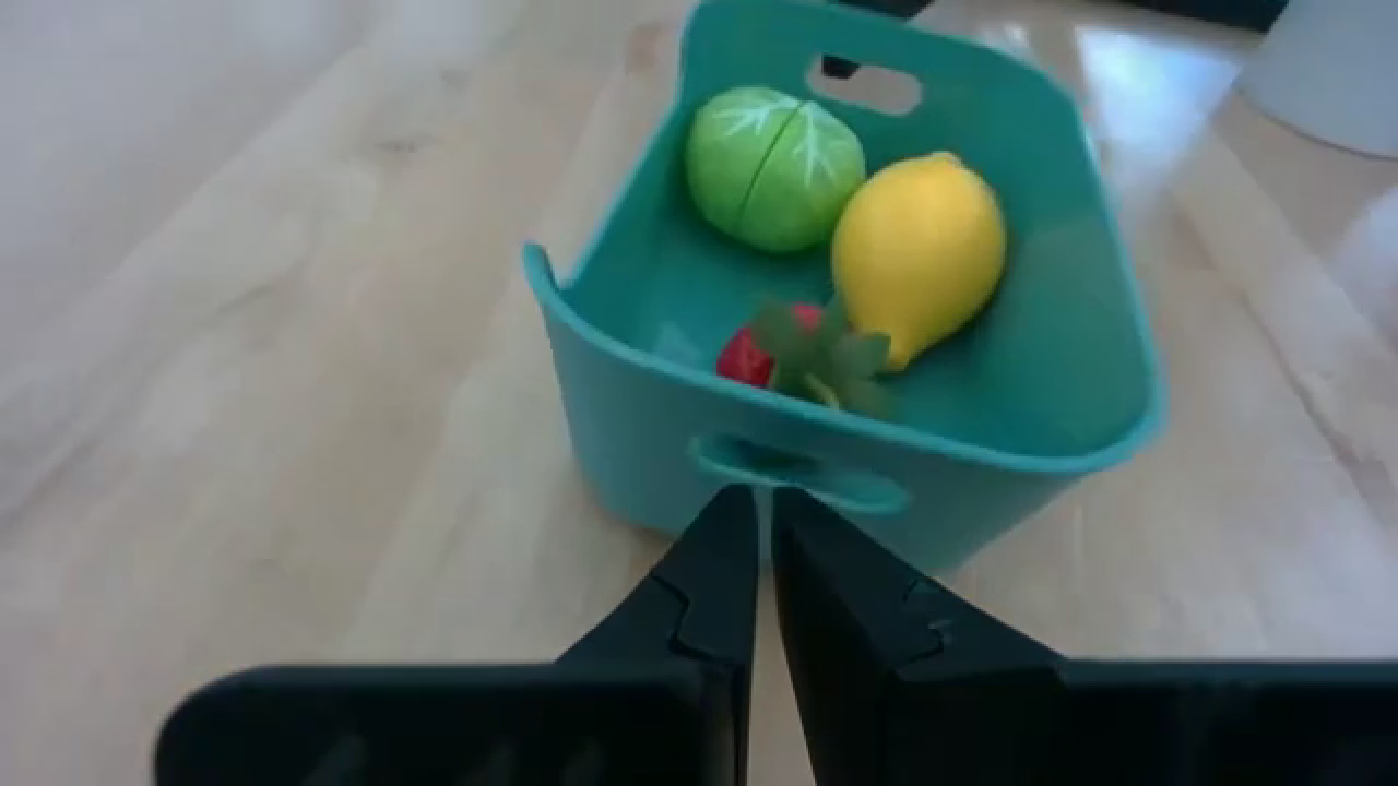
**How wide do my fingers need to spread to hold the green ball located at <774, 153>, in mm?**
~49 mm

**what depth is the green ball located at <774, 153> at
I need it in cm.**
~18.7 cm

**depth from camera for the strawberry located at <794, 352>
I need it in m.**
~0.152 m

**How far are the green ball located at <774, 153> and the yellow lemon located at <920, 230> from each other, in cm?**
~4.4 cm

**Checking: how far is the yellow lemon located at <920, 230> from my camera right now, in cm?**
~17.4 cm

